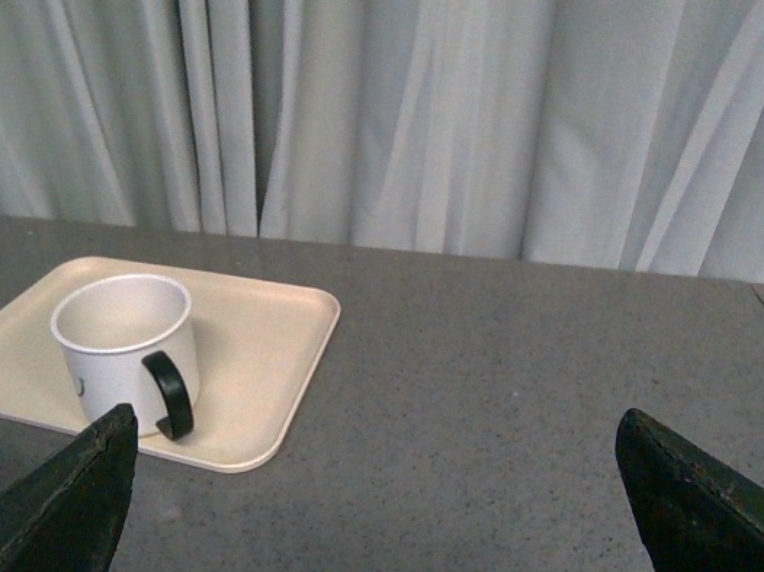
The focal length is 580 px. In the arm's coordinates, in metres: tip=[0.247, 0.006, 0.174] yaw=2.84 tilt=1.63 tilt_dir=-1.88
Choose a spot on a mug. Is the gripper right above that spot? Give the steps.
Mug: at (124, 334)
Spot straight below the gripper: below the picture
Gap right in the picture ~ -0.172 m
Gap up in the picture ~ 0.308 m
Picture right, in the arm's axes = (cos(yaw), sin(yaw)) = (cos(2.84), sin(2.84)) = (-0.955, 0.297)
Picture up, in the arm's axes = (-sin(yaw), cos(yaw)) = (-0.297, -0.955)
Move = gap right * picture right + gap up * picture up = -0.172 * (-0.955, 0.297) + 0.308 * (-0.297, -0.955) = (0.073, -0.345) m
Goal = tip + move = (0.247, 0.006) + (0.073, -0.345) = (0.320, -0.339) m
Distance to move = sqrt(0.073**2 + (-0.345)**2) = 0.353 m
Lined up (within 0.02 m)? 0.353 >= 0.02, so no
